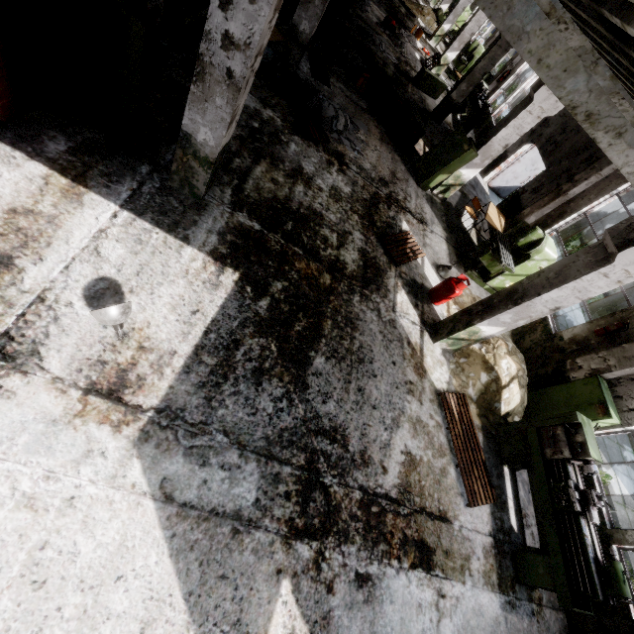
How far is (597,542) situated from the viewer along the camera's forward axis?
5.07 meters

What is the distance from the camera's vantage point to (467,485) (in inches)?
221

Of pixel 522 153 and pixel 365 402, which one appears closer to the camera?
pixel 365 402

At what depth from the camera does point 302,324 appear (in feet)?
17.5

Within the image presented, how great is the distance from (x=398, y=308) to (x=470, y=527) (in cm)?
414

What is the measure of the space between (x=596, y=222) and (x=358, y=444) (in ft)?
77.1

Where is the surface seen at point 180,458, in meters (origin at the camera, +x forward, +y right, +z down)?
(3.59, -1.54, 1.60)

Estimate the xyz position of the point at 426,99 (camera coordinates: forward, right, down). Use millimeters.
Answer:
(14914, 5150, -10230)

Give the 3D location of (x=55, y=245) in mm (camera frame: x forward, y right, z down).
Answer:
(3846, -3167, -871)

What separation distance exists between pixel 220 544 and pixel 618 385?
8020 millimetres

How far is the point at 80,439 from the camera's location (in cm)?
321

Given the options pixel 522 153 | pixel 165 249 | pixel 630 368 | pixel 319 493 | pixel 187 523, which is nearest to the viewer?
pixel 187 523

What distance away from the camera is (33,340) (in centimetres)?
334

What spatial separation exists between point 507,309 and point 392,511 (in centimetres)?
398

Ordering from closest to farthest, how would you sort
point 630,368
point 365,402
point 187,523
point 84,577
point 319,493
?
point 84,577 → point 187,523 → point 319,493 → point 365,402 → point 630,368

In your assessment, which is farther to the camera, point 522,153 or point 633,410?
point 522,153

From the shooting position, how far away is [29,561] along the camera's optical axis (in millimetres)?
2695

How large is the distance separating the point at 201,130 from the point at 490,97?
19503 mm

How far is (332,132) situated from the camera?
8.70m

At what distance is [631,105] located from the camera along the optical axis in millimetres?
3143

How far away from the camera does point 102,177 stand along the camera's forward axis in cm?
454

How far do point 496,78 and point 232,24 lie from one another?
2005 cm
